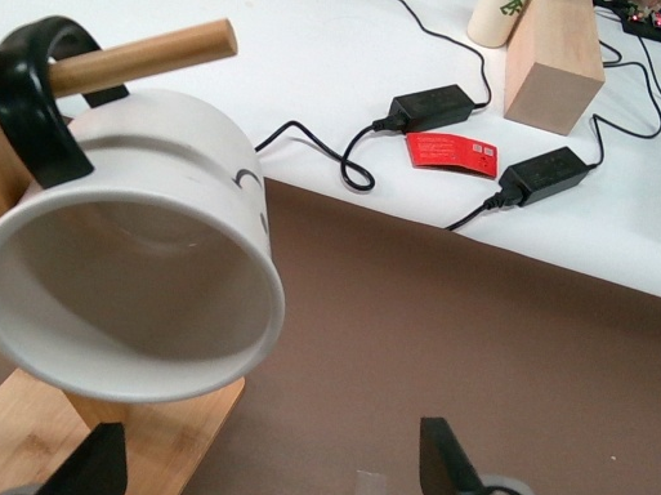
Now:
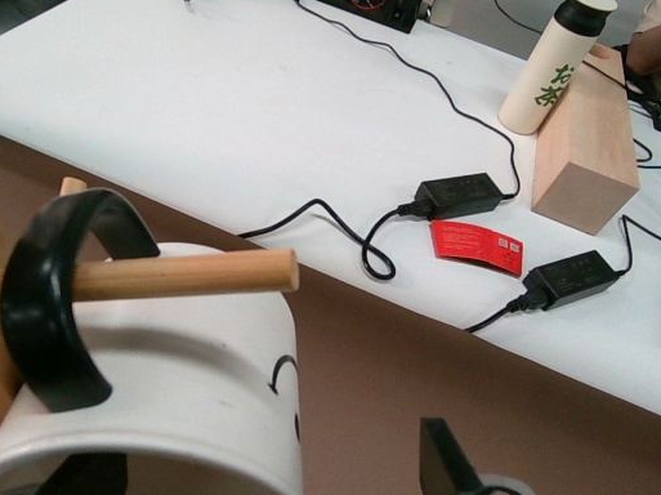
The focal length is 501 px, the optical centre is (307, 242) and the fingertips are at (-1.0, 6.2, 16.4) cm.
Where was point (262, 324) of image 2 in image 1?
[223, 142]
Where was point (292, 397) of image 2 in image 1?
[255, 199]
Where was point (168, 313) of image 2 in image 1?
[139, 125]
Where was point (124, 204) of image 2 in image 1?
[83, 34]
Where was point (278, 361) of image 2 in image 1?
[241, 171]
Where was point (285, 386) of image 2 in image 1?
[248, 187]
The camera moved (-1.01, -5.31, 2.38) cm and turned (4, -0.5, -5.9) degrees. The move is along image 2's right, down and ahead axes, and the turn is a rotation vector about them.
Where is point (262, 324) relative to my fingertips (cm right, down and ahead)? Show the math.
In image 1: (223, 142)
Lens distortion: small
With the camera's turn undone = (223, 142) rotated by (-4, 0.5, 5.9) degrees = (237, 170)
Shift in y = 170 − 324 = -154 px
Pixels from centre = 170 − 242 = -72 px
Depth = (focal length × move down − pixels from centre × move ahead) ÷ shift = (501 × (-5.31) − (-72) × 2.38) ÷ (-154) = (-2660.31 − (-171.36)) ÷ (-154) = -2488.95 ÷ (-154) = 16.2 cm
Right of the camera = (x − centre x) × depth ÷ focal length = (262 − 307) × 16.2 ÷ 501 = -1.5 cm
Down from the camera = (y − centre y) × depth ÷ focal length = (324 − 242) × 16.2 ÷ 501 = 2.7 cm
Offset = (right, down, depth) − fingertips = (-1.5, 2.7, 16.2) − (-1.0, 6.2, 16.4) = (-0.5, -3.5, -0.2) cm
Between the fingers? no
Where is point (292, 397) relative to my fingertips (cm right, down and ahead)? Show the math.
In image 1: (255, 199)
Lens distortion: small
With the camera's turn undone = (255, 199) rotated by (-4, 0.5, 5.9) degrees = (262, 229)
Shift in y = 229 − 397 = -168 px
Pixels from centre = 229 − 242 = -13 px
Depth = (focal length × move down − pixels from centre × move ahead) ÷ shift = (501 × (-5.31) − (-13) × 2.38) ÷ (-168) = (-2660.31 − (-30.94)) ÷ (-168) = -2629.37 ÷ (-168) = 15.7 cm
Right of the camera = (x − centre x) × depth ÷ focal length = (292 − 307) × 15.7 ÷ 501 = -0.5 cm
Down from the camera = (y − centre y) × depth ÷ focal length = (397 − 242) × 15.7 ÷ 501 = 4.9 cm
Offset = (right, down, depth) − fingertips = (-0.5, 4.9, 15.7) − (-1.0, 6.2, 16.4) = (0.5, -1.3, -0.7) cm
Between the fingers? maybe
